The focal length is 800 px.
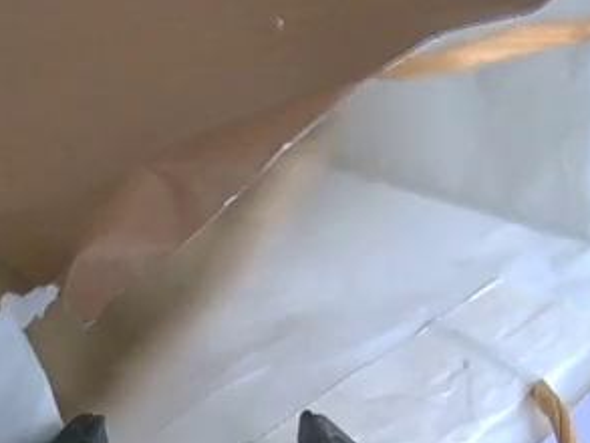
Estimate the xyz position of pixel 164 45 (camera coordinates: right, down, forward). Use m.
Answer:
(-0.031, -0.041, 0.189)

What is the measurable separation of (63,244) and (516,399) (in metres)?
0.151

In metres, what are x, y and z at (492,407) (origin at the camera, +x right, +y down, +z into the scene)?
(0.054, 0.051, 0.219)

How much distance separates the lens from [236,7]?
204 millimetres

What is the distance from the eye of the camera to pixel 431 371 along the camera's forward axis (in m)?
0.227

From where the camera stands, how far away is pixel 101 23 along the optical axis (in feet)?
0.718

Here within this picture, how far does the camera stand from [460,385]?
223mm

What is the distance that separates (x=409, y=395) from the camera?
0.724 ft

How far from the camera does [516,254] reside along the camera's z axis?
269 millimetres

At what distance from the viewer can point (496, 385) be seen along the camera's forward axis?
0.731ft

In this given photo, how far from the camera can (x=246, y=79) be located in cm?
15.8

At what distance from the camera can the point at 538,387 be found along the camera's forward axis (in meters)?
0.223

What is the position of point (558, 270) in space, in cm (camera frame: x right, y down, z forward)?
(8.3, 1.6, 26.1)
